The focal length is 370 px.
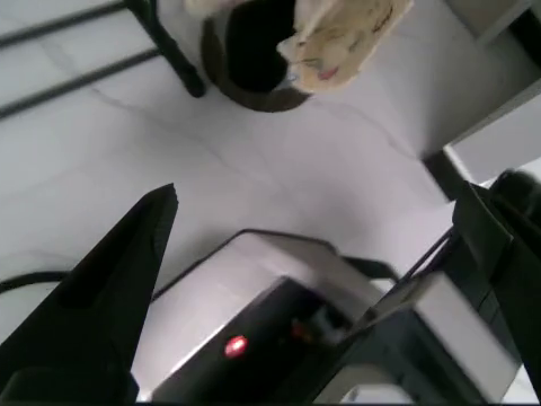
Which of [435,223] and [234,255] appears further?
[435,223]

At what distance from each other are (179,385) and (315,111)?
2.431 feet

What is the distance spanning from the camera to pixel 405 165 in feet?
3.368

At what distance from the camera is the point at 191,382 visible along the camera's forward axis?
473mm

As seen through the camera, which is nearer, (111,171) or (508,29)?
(111,171)

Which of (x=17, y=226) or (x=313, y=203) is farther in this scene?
(x=313, y=203)

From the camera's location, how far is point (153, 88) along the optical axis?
33.99 inches

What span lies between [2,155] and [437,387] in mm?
826

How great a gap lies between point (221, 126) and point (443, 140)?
2.214 feet

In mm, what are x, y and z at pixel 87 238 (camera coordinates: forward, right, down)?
(728, -355, 69)

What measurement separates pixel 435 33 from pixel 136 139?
104.5 cm

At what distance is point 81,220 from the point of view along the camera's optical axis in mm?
736

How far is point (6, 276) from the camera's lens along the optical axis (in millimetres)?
669

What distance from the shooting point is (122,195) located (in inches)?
30.48

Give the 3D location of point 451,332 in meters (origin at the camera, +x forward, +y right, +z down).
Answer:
(0.355, 0.180, 0.129)

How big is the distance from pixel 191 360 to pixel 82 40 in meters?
0.749

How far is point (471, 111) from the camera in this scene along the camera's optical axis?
1165mm

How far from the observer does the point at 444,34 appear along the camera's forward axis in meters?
1.236

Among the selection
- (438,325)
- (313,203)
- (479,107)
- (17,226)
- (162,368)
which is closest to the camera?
(438,325)

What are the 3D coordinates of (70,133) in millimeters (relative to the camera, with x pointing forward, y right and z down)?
(778, -414, -144)

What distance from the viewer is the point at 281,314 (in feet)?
1.768

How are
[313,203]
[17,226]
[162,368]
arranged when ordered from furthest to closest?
[313,203] → [17,226] → [162,368]

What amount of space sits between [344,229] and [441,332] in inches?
22.21
